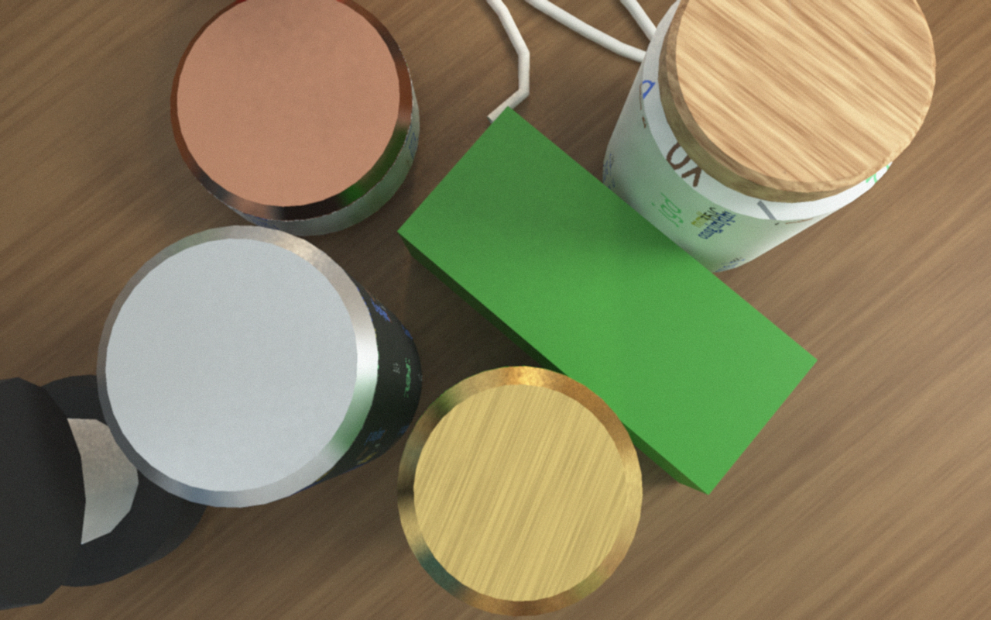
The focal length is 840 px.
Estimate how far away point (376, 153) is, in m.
0.289
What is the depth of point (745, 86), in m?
0.208
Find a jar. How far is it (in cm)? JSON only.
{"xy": [767, 117], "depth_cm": 20.7}
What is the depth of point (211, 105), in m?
0.291
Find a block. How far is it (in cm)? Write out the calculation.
Location: (605, 301)
Opposite edges: (447, 174), (759, 430)
Size in the image = √((759 - 447)² + (430 - 174)²) = 404 px
Actual size ≈ 13.0 cm
Depth = focal length · actual size / size in the image = 840 · 13.0 / 404 = 27.0 cm
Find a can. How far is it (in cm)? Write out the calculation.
Location: (519, 491)
Opposite edges: (397, 491), (642, 491)
Size in the image = 642 - 397 = 245 px
Actual size ≈ 5.2 cm
Depth = focal length · actual size / size in the image = 840 · 5.2 / 245 = 17.8 cm
